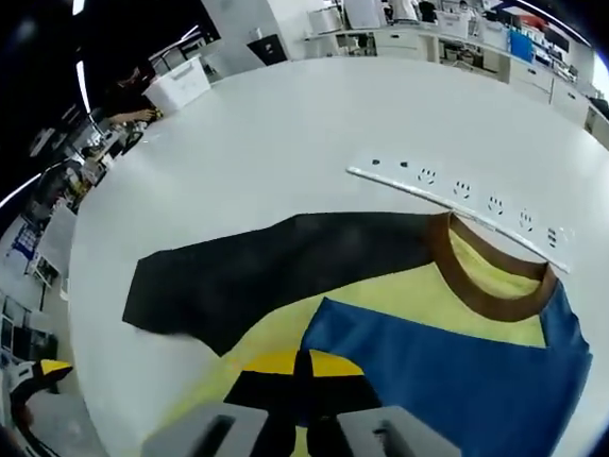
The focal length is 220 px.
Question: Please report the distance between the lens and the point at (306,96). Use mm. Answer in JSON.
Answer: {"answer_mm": 441}

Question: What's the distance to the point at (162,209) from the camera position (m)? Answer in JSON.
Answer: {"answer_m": 0.338}

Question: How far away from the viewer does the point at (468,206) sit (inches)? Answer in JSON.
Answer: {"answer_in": 7.2}

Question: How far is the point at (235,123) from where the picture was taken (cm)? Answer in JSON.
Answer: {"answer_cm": 45.7}

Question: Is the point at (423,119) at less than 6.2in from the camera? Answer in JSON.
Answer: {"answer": false}

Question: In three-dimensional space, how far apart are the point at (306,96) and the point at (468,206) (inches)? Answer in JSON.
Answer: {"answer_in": 16.1}

